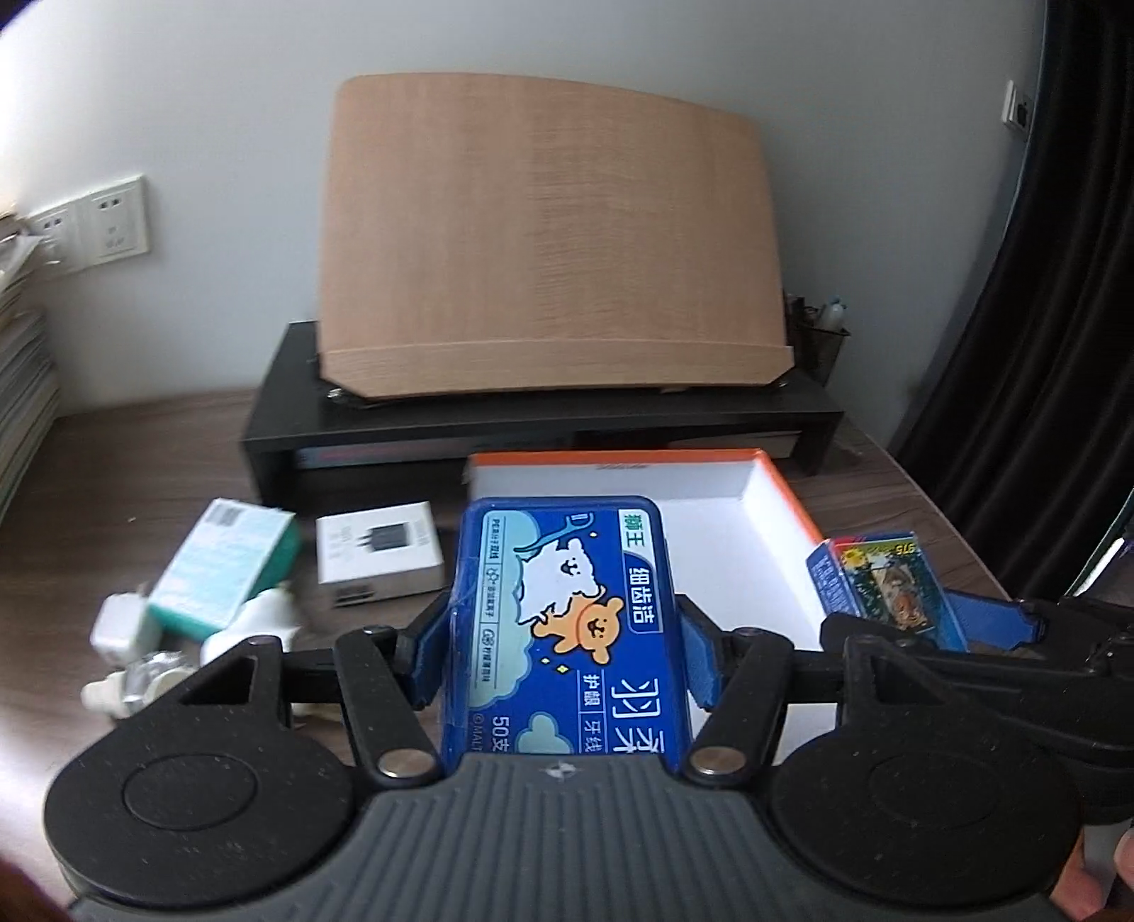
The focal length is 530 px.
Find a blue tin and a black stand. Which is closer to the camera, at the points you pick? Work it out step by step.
Blue tin: at (565, 661), depth: about 11.8 cm
Black stand: at (301, 411), depth: about 33.7 cm
Comparison: 11.8 < 33.7
Closer: blue tin
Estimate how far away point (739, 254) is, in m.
0.419
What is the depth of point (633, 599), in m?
0.129
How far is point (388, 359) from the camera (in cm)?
34.0
